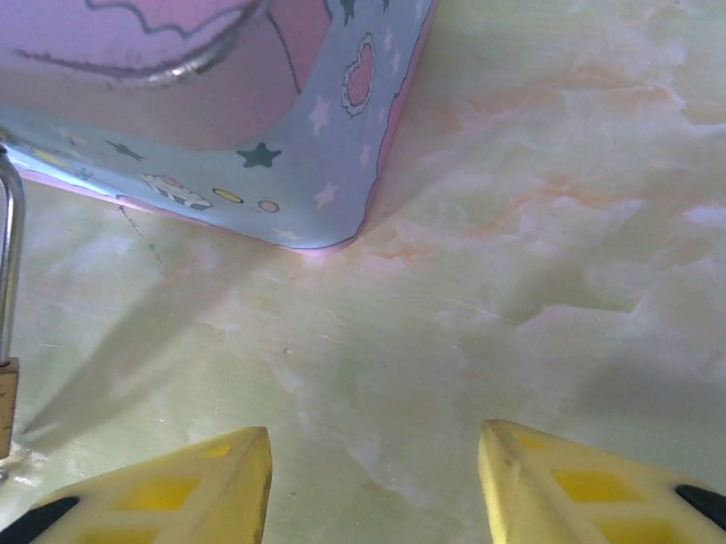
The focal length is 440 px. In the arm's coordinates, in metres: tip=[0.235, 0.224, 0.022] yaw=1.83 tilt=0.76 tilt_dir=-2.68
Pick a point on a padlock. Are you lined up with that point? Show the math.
Padlock: at (7, 397)
Where the gripper would land if it went straight down: (384, 441)
Gap right in the picture: about -0.096 m
Gap up in the picture: about 0.011 m
Picture right, in the arm's axes = (cos(yaw), sin(yaw)) = (cos(1.83), sin(1.83)) = (-0.256, 0.967)
Picture up, in the arm's axes = (-sin(yaw), cos(yaw)) = (-0.967, -0.256)
Move = gap right * picture right + gap up * picture up = -0.096 * (-0.256, 0.967) + 0.011 * (-0.967, -0.256) = (0.014, -0.096) m
New position = tip + move = (0.235, 0.224) + (0.014, -0.096) = (0.249, 0.128) m
Distance to move = sqrt(0.014^2 + (-0.096)^2) = 0.097 m
Lined up (within 0.02 m)? 0.097 >= 0.02, so no
